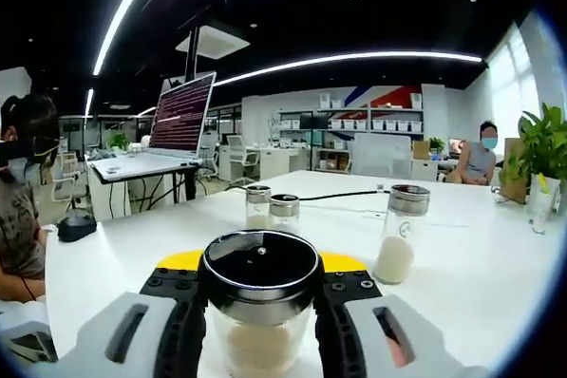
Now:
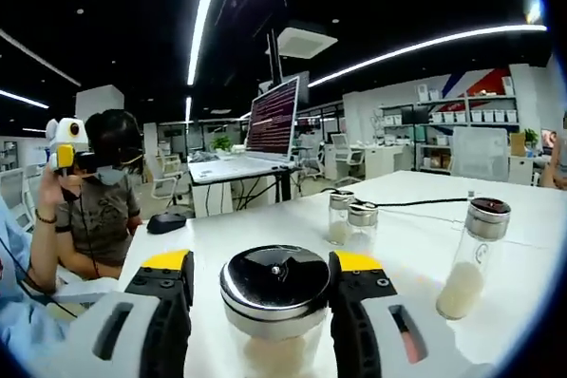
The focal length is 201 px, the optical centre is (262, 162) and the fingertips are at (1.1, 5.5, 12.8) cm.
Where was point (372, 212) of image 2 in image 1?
[294, 203]
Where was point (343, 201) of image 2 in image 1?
[261, 195]
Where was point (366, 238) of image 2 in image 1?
[288, 228]
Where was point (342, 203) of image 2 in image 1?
[260, 197]
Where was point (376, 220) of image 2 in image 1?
[298, 210]
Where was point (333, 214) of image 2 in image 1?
[250, 208]
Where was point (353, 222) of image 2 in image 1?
[276, 213]
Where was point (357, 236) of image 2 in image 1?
[279, 226]
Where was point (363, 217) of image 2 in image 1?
[285, 207]
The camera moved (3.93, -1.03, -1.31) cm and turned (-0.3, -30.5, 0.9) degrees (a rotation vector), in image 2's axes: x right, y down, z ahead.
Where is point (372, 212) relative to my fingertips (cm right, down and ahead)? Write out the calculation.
In image 1: (294, 203)
Lens distortion: too large to triangulate
Estimated depth ~ 23.1 cm
Right of the camera ~ 14.6 cm
Down from the camera ~ 6.6 cm
From the fingertips = (right, down, depth) - fingertips = (14.6, 6.6, 23.1) - (1.1, 5.5, 12.8) = (13.5, 1.1, 10.3) cm
Between the fingers? no
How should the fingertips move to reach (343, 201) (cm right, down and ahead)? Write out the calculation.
In image 1: (261, 195)
Lens distortion: too large to triangulate
Estimated depth ~ 30.7 cm
Right of the camera ~ 13.3 cm
Down from the camera ~ 6.5 cm
From the fingertips = (right, down, depth) - fingertips = (13.3, 6.5, 30.7) - (1.1, 5.5, 12.8) = (12.2, 1.0, 17.9) cm
Between the fingers? no
